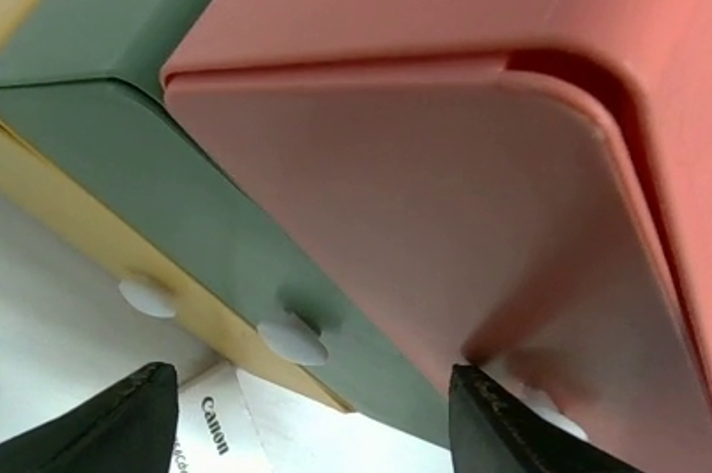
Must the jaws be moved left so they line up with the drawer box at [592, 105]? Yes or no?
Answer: No
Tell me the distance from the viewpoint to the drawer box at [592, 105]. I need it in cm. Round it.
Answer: I'd say 6 centimeters.
